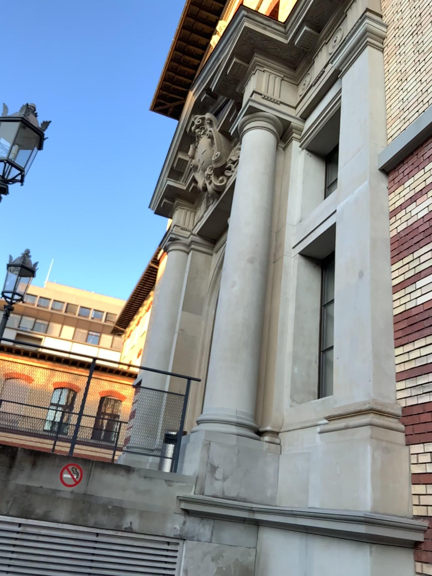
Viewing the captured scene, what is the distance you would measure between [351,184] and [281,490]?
3101 millimetres

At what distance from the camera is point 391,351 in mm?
3959

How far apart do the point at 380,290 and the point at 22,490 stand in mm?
3521

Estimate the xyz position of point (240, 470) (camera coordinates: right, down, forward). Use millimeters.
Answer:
(261, 1923, 4906)

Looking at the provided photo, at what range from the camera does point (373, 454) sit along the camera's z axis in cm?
351

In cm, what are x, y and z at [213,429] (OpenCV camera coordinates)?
(-1, 152, 495)

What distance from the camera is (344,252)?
4.65 meters

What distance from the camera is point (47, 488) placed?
4176 millimetres

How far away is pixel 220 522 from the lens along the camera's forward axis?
461 centimetres

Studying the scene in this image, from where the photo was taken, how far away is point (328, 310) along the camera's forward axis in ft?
15.7

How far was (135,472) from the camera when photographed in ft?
14.7

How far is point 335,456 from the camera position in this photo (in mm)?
3744

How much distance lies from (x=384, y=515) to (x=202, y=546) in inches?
77.7

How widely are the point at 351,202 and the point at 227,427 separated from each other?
8.60 feet

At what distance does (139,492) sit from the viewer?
14.6 feet

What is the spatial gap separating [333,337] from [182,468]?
76.6 inches

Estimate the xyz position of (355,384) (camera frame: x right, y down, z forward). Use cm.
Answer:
(115, 84, 394)
